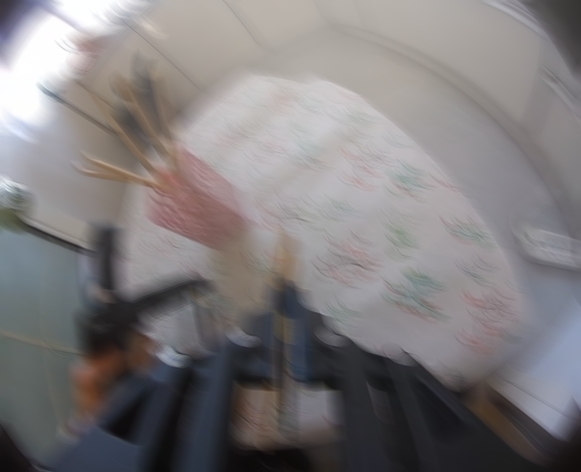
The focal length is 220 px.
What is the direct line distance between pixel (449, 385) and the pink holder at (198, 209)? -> That's roughly 308 millimeters.
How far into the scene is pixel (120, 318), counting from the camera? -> Pixel (120, 318) sits about 139 millimeters away.
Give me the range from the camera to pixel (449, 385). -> About 126 millimeters.
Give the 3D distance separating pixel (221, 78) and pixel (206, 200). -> It's about 1119 millimeters.
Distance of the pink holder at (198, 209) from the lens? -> The pink holder at (198, 209) sits about 228 millimeters away.
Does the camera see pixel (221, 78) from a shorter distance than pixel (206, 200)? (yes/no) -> no
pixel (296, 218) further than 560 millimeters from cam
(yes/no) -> no
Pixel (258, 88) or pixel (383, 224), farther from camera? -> Pixel (258, 88) sits farther back.
